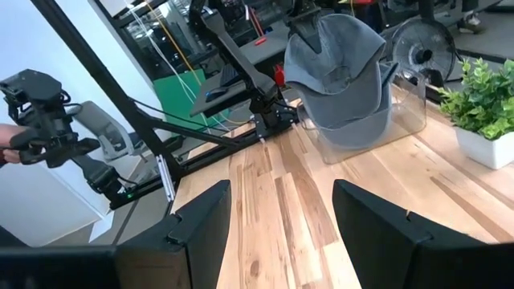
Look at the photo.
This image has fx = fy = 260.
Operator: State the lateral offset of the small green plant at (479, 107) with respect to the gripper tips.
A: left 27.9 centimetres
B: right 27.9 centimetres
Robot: B
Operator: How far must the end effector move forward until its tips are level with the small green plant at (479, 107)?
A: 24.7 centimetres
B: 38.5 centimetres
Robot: A
